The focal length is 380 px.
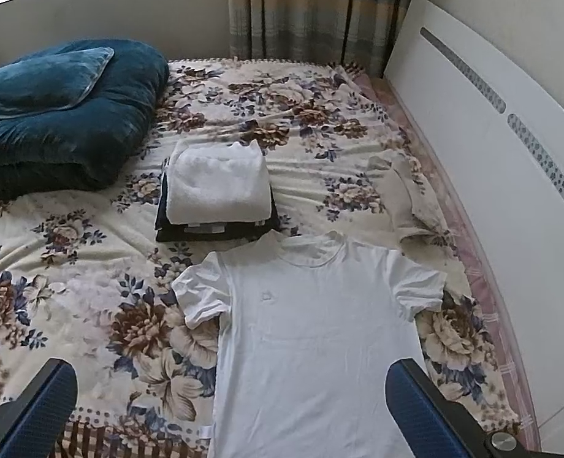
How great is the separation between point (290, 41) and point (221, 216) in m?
1.211

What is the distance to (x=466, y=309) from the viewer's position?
0.850 metres

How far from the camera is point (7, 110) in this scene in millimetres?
956

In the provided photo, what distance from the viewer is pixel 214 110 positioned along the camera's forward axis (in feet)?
4.219

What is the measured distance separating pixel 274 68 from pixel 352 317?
1.174m

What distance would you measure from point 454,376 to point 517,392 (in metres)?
0.196

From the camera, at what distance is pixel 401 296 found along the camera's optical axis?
0.849 meters

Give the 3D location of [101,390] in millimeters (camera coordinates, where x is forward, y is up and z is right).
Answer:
(631, -322, -353)

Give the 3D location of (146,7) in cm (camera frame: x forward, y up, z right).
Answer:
(155.2, 113.3, -63.5)

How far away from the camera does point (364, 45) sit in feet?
5.441

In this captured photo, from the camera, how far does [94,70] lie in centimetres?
106.4

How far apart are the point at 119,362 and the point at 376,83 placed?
1.558 m

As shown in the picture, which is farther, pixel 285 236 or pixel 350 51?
pixel 350 51

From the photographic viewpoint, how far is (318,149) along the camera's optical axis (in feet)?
3.856

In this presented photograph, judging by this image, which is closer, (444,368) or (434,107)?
(444,368)

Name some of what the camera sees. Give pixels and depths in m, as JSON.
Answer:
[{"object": "white T-shirt", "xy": [313, 357], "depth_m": 0.732}, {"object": "floral bed", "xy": [31, 277], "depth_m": 0.784}]

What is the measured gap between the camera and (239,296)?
32.14 inches

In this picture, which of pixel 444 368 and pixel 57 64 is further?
pixel 57 64
